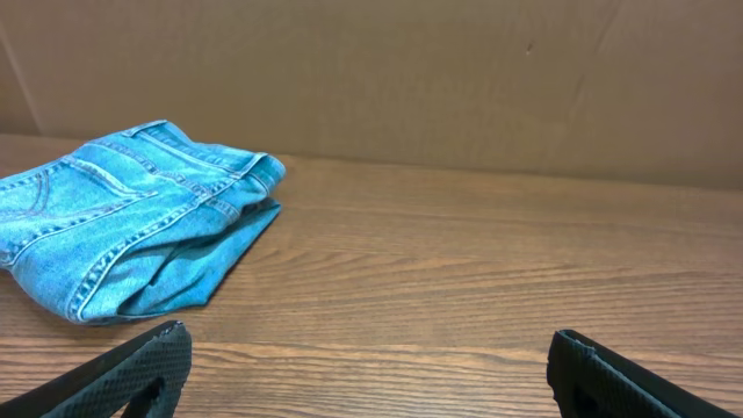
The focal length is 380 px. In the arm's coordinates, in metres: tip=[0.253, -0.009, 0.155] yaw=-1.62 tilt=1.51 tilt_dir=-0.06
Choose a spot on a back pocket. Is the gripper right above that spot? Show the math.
Back pocket: at (65, 193)
Where the gripper would land: below the image
Gap right in the image ≈ -0.274 m
Gap up in the image ≈ 0.246 m
Image right, in the arm's axes = (cos(yaw), sin(yaw)) = (cos(-1.62), sin(-1.62)) = (-0.049, -0.999)
Image up, in the arm's axes = (-sin(yaw), cos(yaw)) = (0.999, -0.049)
Move = gap right × image right + gap up × image up = -0.274 × (-0.049, -0.999) + 0.246 × (0.999, -0.049) = (0.259, 0.262) m
Goal = tip + move = (0.253, -0.009) + (0.259, 0.262) = (0.512, 0.253) m
Distance to move = √(0.259² + 0.262²) = 0.368 m
Lined up (within 0.02 m)? 0.368 ≥ 0.02, so no
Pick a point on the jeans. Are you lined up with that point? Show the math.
Jeans: at (132, 220)
Where the gripper would land: below the image
Gap right in the image ≈ -0.185 m
Gap up in the image ≈ 0.199 m
Image right, in the arm's axes = (cos(yaw), sin(yaw)) = (cos(-1.62), sin(-1.62)) = (-0.049, -0.999)
Image up, in the arm's axes = (-sin(yaw), cos(yaw)) = (0.999, -0.049)
Move = gap right × image right + gap up × image up = -0.185 × (-0.049, -0.999) + 0.199 × (0.999, -0.049) = (0.208, 0.175) m
Goal = tip + move = (0.253, -0.009) + (0.208, 0.175) = (0.461, 0.166) m
Distance to move = √(0.208² + 0.175²) = 0.272 m
Lined up (within 0.02 m)? 0.272 ≥ 0.02, so no
